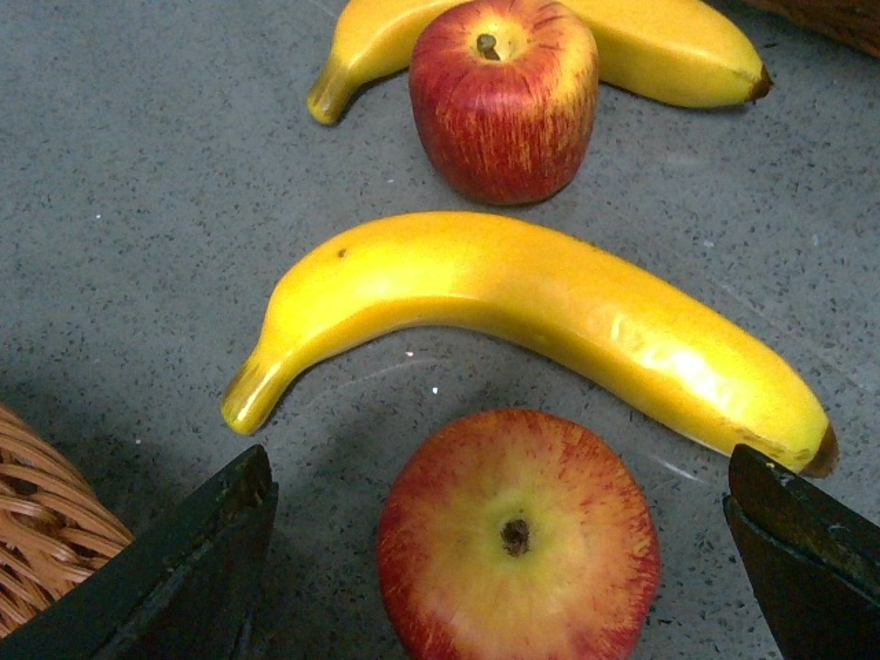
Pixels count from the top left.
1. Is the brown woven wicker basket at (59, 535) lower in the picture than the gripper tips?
yes
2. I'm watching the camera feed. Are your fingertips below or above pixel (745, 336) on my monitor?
below
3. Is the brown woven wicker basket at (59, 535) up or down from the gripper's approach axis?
down
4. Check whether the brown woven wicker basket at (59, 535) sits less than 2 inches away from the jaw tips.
no
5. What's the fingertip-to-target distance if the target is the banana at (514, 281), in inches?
about 3.3 inches
